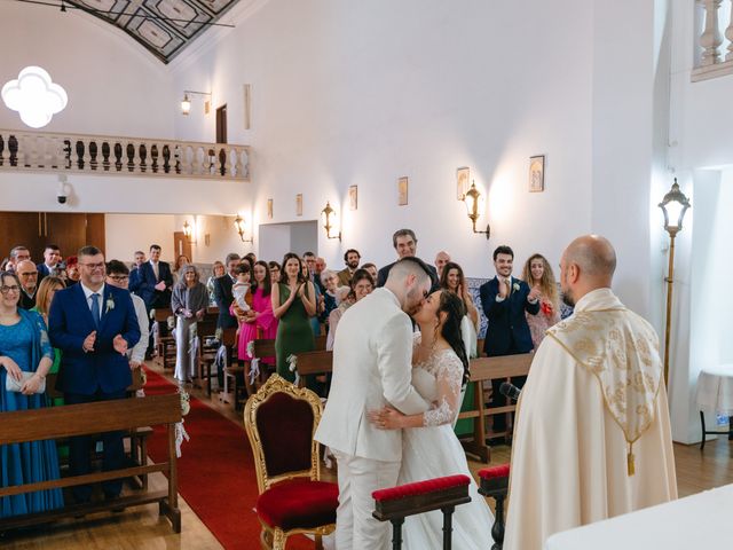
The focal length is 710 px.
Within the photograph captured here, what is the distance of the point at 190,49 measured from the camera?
60.5 feet

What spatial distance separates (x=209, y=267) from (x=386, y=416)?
1563 cm

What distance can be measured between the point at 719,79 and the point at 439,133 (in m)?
4.04

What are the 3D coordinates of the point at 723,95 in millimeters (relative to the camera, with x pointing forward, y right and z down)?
(6125, 3074, -1545)

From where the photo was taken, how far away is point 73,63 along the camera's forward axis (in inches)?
729

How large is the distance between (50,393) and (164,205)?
9.98 metres

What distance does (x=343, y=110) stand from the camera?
39.7 ft

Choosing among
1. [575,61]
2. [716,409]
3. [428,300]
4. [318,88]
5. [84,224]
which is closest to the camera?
[428,300]

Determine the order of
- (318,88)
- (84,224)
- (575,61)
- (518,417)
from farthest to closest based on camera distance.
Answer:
(84,224), (318,88), (575,61), (518,417)

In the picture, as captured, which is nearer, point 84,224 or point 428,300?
point 428,300

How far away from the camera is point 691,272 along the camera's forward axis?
21.4 ft

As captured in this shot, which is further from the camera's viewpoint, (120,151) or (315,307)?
(120,151)

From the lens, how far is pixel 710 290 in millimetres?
6672

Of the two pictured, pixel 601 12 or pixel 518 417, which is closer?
pixel 518 417

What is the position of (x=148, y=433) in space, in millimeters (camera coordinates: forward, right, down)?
(5539, -1700, 1236)

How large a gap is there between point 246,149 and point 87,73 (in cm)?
592

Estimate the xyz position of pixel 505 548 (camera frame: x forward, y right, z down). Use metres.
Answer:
(2.49, 0.49, 0.96)

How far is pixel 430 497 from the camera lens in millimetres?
2467

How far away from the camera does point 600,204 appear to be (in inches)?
273

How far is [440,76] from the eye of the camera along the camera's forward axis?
9.52 meters

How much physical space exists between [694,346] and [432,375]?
4324 millimetres

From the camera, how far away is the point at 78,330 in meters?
4.81

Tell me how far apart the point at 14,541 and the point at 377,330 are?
3048 mm
